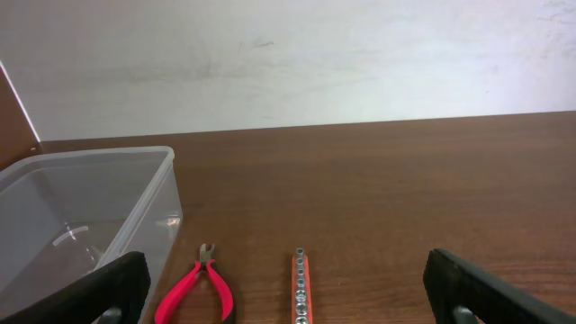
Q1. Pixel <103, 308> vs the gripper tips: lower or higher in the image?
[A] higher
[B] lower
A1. B

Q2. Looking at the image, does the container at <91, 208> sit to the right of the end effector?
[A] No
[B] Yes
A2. A

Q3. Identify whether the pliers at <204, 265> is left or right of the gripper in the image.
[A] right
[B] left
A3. B

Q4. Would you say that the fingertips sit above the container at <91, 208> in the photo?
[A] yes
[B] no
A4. B

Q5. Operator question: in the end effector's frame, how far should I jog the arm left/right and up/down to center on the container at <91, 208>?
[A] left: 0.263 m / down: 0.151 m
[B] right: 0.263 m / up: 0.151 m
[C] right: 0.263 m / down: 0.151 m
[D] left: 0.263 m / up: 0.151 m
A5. A

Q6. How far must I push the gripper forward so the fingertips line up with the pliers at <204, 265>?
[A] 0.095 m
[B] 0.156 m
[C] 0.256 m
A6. B

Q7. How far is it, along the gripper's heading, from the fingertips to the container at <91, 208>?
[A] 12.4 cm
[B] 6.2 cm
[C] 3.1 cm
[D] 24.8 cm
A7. D

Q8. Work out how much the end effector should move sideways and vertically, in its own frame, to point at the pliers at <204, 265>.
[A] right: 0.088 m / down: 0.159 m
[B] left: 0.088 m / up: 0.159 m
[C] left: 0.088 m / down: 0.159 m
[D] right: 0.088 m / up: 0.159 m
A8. C

